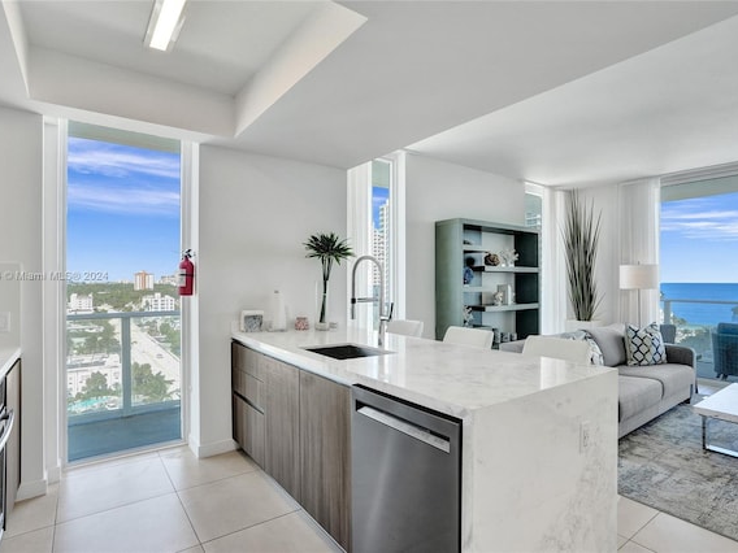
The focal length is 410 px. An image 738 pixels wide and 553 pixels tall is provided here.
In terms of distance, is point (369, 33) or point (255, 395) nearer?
point (369, 33)

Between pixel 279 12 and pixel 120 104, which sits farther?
pixel 120 104

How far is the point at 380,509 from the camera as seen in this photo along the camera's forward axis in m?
1.61

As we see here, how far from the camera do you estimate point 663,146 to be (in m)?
4.40

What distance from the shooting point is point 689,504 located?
2.44 metres

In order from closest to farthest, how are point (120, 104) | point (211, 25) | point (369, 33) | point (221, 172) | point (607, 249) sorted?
point (369, 33), point (211, 25), point (120, 104), point (221, 172), point (607, 249)

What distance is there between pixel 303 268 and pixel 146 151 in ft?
4.99

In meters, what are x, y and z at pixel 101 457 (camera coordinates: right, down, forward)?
(-1.95, 1.32, 2.97)

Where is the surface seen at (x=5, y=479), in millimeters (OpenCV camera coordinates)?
(-1816, 1016, 2020)

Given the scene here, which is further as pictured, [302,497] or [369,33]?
[302,497]

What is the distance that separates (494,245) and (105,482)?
4774 mm

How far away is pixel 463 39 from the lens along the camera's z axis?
180 centimetres

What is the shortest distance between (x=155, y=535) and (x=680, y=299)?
21.6 ft

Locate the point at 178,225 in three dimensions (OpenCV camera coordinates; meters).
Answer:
(-1.53, -0.41, 3.29)

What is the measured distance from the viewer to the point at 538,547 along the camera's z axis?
145cm

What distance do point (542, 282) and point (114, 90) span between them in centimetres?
568

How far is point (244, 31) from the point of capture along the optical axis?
7.20 ft

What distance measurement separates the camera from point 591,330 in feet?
14.4

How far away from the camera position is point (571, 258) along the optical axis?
6179 mm

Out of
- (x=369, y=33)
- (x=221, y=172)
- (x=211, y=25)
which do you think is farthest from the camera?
(x=221, y=172)

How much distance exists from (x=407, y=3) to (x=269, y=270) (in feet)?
7.49

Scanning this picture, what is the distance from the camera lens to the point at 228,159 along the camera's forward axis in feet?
10.5

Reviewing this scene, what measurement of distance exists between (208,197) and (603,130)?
11.8ft
